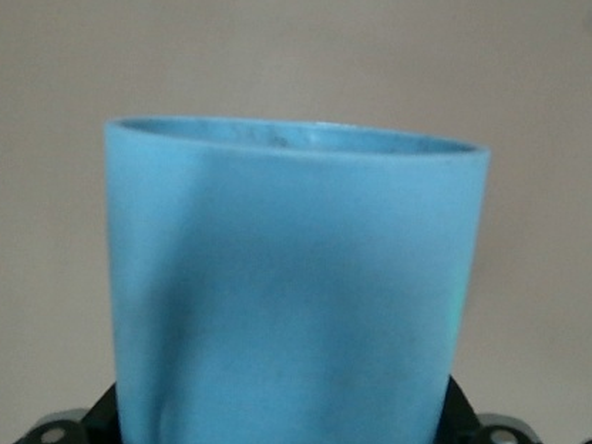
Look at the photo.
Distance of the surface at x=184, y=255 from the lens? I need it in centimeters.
8.7 centimetres.

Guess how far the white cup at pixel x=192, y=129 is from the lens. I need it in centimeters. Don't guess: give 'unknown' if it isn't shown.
unknown

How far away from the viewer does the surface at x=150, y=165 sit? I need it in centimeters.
8.5 centimetres.

